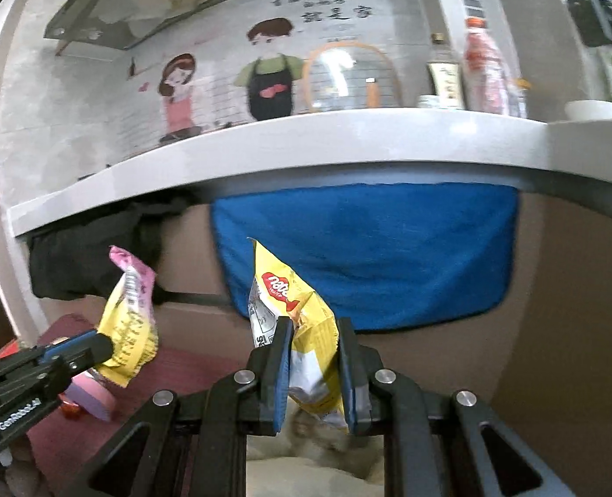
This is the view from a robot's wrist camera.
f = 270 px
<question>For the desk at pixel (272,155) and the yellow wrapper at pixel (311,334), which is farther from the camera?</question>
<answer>The desk</answer>
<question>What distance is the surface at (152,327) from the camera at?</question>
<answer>17.2cm</answer>
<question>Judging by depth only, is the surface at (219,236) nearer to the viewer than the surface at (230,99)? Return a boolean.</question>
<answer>True</answer>
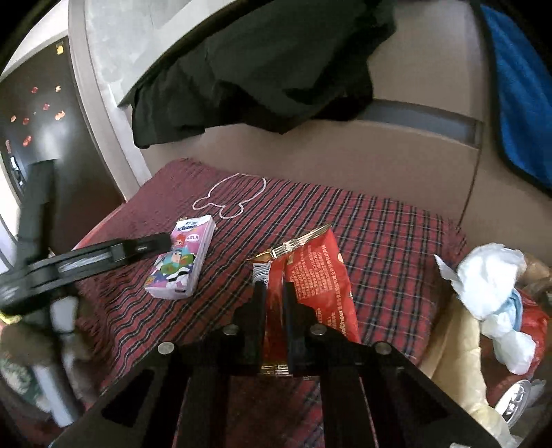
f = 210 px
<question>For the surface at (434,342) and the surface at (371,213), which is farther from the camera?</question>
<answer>The surface at (371,213)</answer>
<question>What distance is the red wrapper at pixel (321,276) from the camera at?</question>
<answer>11.4cm</answer>
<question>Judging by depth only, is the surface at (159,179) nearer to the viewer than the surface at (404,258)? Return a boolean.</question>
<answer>False</answer>
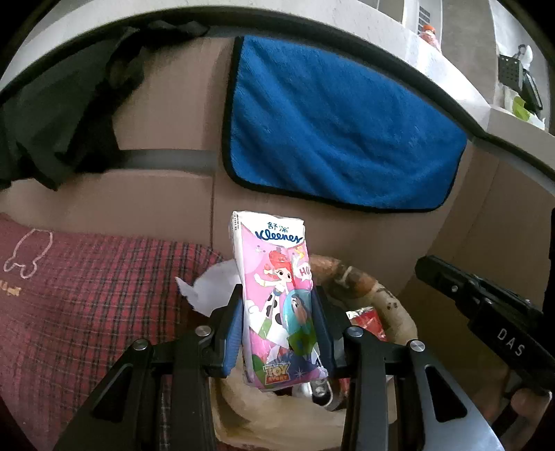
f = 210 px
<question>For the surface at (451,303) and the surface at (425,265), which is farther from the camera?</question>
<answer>The surface at (451,303)</answer>
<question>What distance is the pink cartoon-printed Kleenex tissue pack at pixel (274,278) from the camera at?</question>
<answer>11.5cm</answer>
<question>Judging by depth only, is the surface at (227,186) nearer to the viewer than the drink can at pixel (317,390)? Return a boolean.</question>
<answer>False</answer>
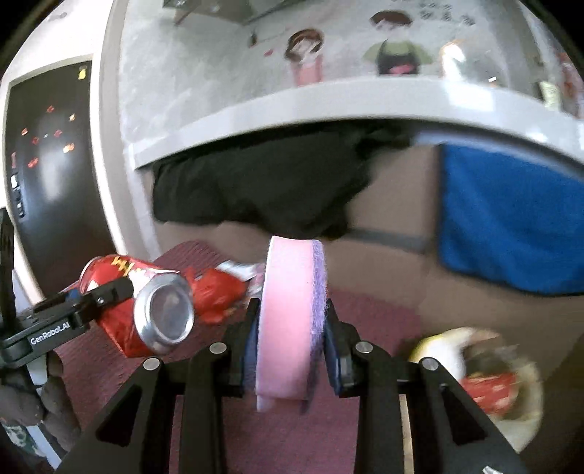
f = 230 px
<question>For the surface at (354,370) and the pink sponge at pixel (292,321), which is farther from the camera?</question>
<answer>The pink sponge at pixel (292,321)</answer>
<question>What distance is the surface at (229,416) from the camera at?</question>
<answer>19.7cm</answer>
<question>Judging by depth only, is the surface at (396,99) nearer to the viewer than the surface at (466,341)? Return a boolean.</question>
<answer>True</answer>
